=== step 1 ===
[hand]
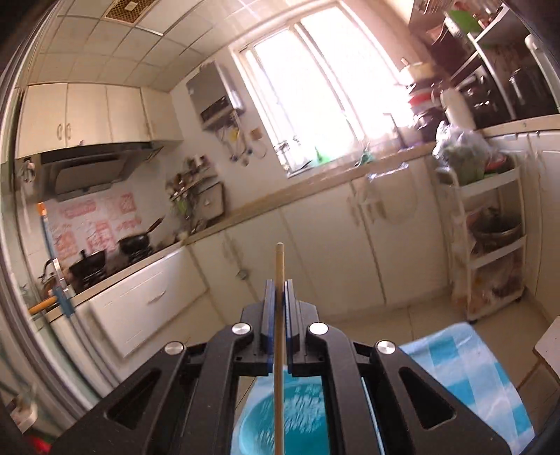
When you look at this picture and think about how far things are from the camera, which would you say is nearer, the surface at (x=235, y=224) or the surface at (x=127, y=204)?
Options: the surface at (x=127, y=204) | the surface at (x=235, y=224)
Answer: the surface at (x=235, y=224)
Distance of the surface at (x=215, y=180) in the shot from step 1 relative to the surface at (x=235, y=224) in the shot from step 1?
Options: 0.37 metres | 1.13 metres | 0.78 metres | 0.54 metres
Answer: 0.78 metres
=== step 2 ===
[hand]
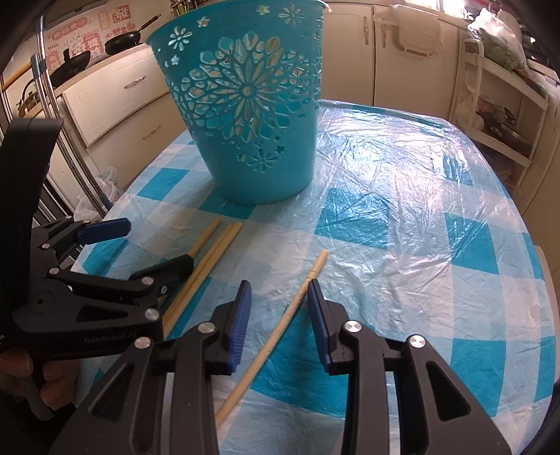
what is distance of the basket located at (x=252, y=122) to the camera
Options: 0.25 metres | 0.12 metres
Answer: 0.12 metres
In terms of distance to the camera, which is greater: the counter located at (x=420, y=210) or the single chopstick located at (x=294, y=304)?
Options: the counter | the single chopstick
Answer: the counter
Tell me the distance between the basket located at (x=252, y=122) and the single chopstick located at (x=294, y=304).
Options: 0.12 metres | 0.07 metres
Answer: 0.12 metres
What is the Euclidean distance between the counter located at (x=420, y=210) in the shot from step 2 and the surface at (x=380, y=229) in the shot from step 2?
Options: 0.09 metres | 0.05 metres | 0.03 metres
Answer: 0.05 metres
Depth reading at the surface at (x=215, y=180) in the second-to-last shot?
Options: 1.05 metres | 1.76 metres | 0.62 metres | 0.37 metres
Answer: 1.76 metres
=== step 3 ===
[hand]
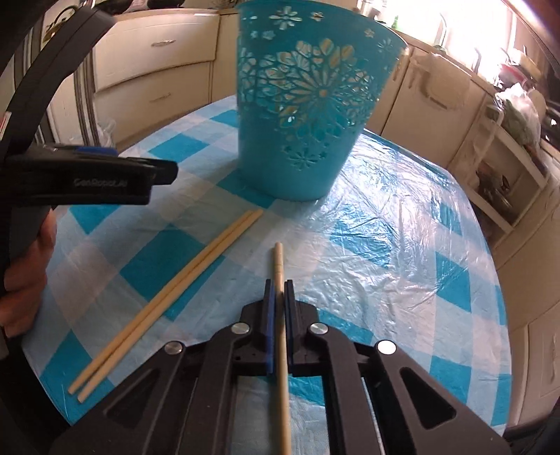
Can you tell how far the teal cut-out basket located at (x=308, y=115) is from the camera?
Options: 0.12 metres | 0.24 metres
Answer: 0.12 metres
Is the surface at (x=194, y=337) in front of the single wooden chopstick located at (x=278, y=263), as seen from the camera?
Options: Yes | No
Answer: Yes
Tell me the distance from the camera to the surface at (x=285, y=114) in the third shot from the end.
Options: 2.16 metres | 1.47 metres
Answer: 1.47 metres
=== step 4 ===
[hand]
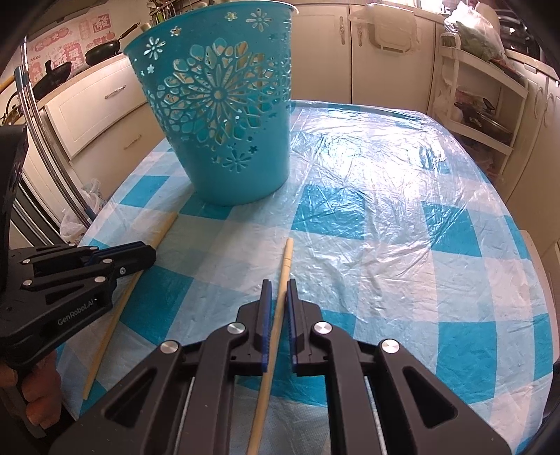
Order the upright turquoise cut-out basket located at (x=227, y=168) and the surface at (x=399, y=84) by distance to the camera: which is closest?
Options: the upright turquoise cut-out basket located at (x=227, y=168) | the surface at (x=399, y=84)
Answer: the upright turquoise cut-out basket located at (x=227, y=168)
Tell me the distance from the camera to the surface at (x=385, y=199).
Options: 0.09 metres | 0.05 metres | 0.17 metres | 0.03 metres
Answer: 0.17 metres
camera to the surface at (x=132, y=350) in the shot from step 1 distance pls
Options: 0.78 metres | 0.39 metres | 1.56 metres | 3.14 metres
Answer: 0.78 metres
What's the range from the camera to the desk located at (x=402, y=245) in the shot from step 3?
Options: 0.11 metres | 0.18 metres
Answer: 0.18 metres
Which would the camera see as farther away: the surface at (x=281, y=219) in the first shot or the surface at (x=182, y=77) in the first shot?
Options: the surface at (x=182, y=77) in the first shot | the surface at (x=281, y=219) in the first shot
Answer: the surface at (x=182, y=77) in the first shot
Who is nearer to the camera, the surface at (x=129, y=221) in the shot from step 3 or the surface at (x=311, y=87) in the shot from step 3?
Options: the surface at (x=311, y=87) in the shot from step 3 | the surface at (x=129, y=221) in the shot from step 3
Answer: the surface at (x=311, y=87) in the shot from step 3
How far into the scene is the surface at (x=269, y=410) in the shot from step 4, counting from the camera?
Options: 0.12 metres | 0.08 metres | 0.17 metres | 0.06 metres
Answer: 0.08 metres
